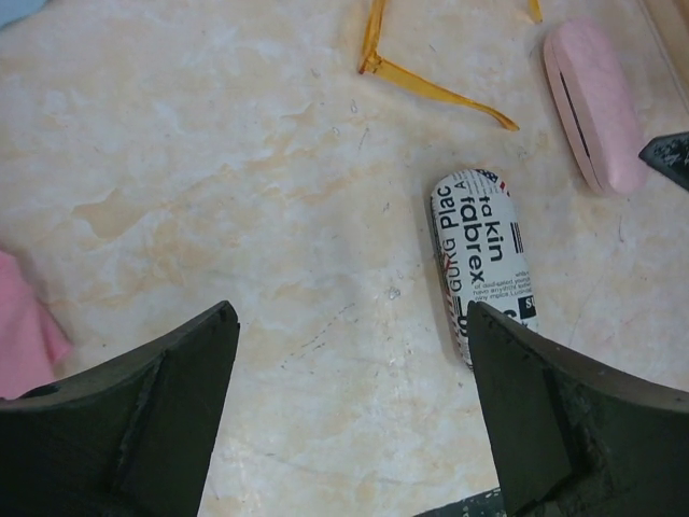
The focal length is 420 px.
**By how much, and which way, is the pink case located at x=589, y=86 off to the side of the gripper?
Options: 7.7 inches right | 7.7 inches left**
7.7 inches right

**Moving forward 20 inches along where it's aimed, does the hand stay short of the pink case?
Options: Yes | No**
No

